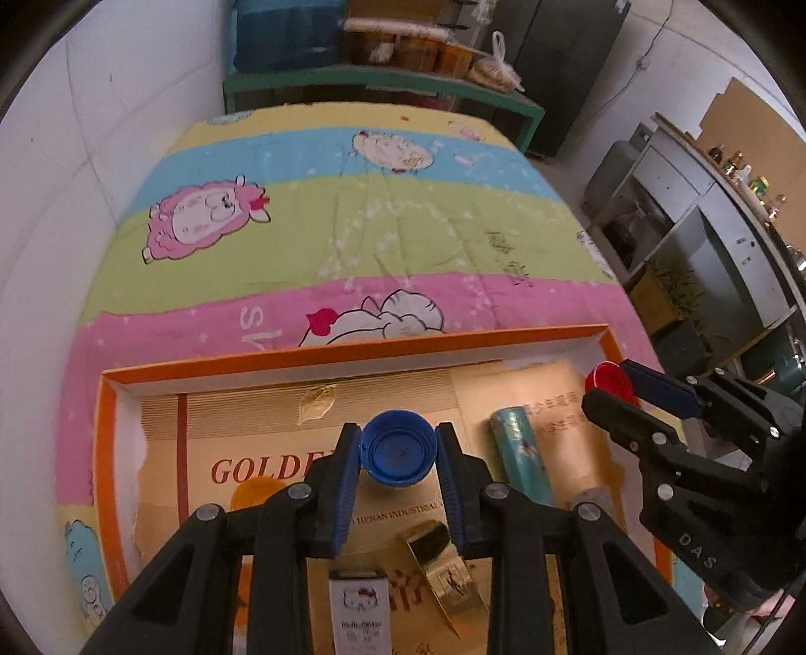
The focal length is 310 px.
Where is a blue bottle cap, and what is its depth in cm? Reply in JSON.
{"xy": [398, 452], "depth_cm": 12.0}
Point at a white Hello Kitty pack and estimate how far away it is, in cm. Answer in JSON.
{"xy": [360, 611], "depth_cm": 9.4}
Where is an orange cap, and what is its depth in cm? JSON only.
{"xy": [254, 496], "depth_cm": 11.1}
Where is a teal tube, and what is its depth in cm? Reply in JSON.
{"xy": [521, 461], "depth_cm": 13.9}
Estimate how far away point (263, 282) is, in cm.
17.9
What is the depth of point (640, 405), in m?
0.145
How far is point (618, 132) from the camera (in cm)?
113.2
